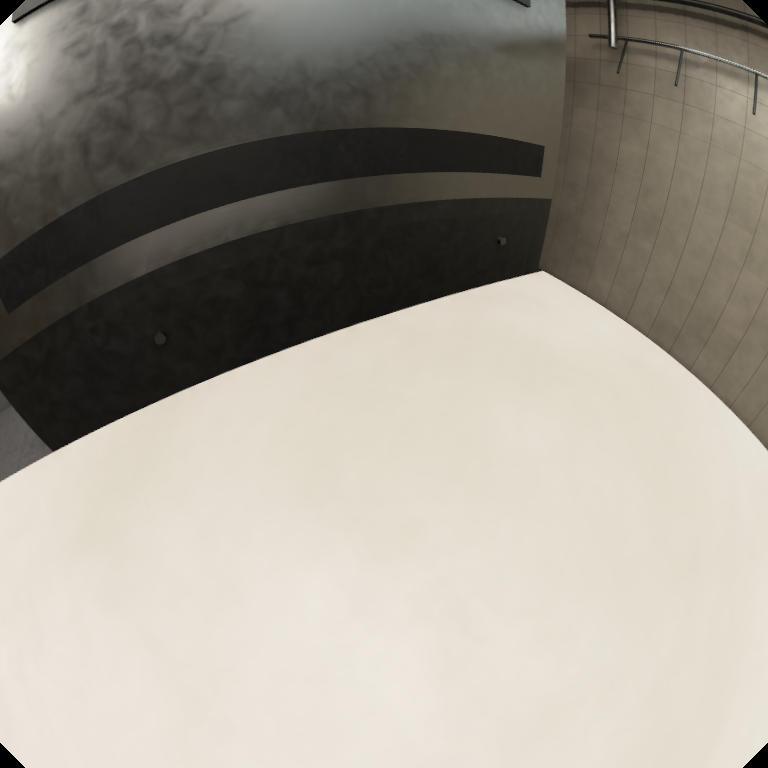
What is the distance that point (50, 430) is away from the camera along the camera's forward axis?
0.640 meters

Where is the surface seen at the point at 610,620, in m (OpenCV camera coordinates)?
(0.162, 0.169, 0.139)

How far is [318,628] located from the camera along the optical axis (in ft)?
0.518

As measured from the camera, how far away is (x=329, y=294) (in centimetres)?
97.2

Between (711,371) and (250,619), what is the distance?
8.828ft

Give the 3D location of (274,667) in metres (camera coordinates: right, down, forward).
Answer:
(-0.070, 0.180, 0.135)

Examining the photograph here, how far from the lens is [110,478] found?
0.744 feet

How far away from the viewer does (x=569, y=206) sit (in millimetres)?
1979

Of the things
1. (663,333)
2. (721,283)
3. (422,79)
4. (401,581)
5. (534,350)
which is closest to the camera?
(401,581)

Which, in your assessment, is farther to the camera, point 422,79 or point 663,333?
point 663,333

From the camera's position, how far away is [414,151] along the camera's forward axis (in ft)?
2.549

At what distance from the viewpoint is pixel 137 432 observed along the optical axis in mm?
270

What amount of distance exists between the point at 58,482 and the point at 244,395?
0.882ft

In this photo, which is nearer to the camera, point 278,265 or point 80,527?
point 80,527

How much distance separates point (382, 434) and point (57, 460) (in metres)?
0.407

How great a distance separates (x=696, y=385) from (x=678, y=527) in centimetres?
25.5

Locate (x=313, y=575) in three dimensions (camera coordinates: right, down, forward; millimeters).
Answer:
(-48, 130, 185)

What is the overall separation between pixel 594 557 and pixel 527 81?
142.8 cm

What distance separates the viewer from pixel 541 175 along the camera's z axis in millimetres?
1048

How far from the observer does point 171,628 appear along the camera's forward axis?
0.142m

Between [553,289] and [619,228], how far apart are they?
2.138 meters

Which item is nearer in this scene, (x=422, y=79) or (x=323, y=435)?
(x=323, y=435)

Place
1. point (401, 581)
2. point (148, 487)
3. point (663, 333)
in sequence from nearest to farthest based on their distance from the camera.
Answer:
point (401, 581)
point (148, 487)
point (663, 333)
